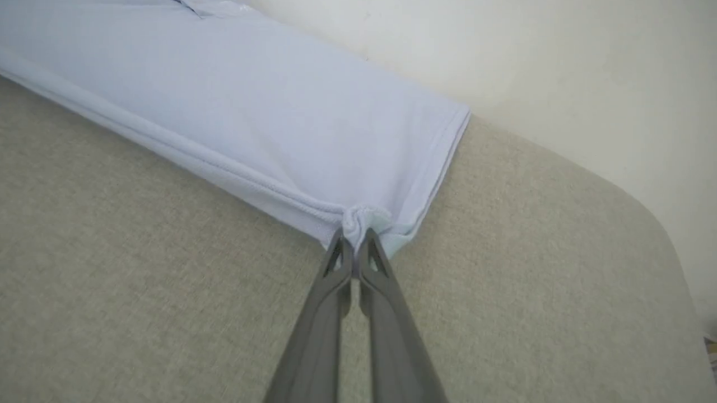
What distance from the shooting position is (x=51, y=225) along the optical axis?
14.6 centimetres

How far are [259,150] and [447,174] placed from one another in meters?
0.153

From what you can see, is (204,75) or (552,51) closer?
(204,75)

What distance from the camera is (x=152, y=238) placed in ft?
0.505

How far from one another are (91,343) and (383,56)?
0.470m

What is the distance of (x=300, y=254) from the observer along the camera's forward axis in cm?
16.7

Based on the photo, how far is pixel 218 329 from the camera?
0.457ft

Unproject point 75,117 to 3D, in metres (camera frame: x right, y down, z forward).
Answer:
(-0.196, -0.057, 0.184)

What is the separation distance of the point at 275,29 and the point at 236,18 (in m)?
0.042

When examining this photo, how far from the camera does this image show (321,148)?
20.9cm

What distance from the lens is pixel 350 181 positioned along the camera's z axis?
0.637 feet

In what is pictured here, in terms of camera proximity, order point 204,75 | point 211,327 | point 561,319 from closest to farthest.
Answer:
point 211,327 < point 561,319 < point 204,75

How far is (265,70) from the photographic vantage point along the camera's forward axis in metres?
0.249

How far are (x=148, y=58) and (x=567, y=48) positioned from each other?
462 millimetres

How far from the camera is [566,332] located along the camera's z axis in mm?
183

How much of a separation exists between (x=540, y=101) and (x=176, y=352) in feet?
1.640

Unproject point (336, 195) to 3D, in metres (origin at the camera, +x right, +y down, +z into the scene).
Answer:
(-0.014, -0.003, 0.184)

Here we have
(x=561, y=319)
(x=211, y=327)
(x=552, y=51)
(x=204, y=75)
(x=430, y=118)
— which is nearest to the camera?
(x=211, y=327)

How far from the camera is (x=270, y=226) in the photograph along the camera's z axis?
0.567 feet

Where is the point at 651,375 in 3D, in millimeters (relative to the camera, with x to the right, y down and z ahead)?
(214, 128, 185)

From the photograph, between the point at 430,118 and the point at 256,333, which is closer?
the point at 256,333

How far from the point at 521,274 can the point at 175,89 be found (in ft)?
0.965

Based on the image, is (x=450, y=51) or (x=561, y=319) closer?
(x=561, y=319)
